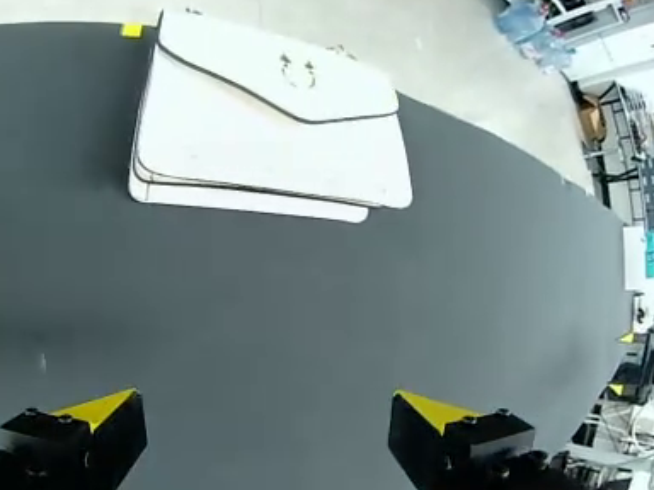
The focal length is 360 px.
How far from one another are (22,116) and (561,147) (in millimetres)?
4068

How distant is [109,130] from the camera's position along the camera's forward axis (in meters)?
0.214

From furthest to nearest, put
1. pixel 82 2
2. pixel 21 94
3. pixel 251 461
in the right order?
pixel 82 2 → pixel 251 461 → pixel 21 94

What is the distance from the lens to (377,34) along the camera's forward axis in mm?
1592

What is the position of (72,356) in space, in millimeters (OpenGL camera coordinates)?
(-165, -72, -185)

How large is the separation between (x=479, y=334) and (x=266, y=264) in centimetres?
30.8

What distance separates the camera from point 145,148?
0.547ft

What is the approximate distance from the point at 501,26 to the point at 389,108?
135.26 inches

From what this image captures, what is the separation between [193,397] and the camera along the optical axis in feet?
0.753

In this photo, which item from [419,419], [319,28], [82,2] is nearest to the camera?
[419,419]

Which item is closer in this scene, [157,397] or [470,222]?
[157,397]

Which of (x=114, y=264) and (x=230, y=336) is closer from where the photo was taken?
(x=114, y=264)

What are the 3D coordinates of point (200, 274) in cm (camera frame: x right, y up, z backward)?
(-8.9, -2.1, -24.3)

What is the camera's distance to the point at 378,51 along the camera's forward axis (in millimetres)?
1577

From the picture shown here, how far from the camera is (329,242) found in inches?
12.08

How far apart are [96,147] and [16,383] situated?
0.577ft

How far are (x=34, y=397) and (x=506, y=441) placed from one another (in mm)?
261

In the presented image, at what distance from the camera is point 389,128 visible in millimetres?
274

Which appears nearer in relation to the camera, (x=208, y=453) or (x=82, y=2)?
(x=208, y=453)

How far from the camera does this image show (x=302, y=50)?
23.7 cm

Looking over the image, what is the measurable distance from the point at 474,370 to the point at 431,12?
2341mm

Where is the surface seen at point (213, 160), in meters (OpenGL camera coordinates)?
(-0.061, 0.047, -0.188)

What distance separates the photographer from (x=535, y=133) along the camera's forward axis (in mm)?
2636
